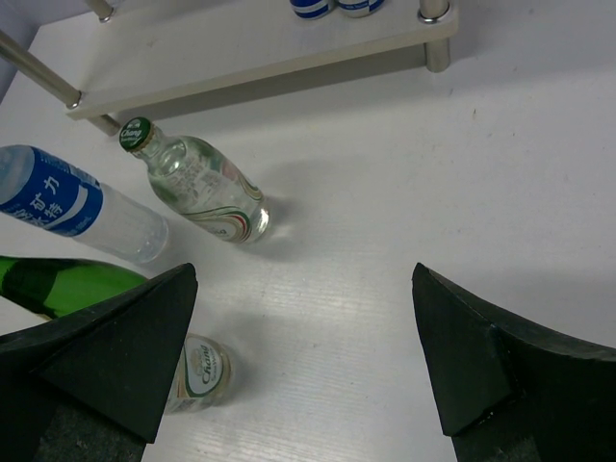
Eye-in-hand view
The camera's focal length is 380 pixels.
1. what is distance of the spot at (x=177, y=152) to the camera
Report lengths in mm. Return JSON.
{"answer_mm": 286}
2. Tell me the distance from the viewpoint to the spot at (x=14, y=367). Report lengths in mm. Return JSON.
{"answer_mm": 61}
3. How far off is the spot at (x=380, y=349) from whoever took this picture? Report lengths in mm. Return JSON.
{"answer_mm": 317}
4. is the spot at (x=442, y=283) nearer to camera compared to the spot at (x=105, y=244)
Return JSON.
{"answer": true}
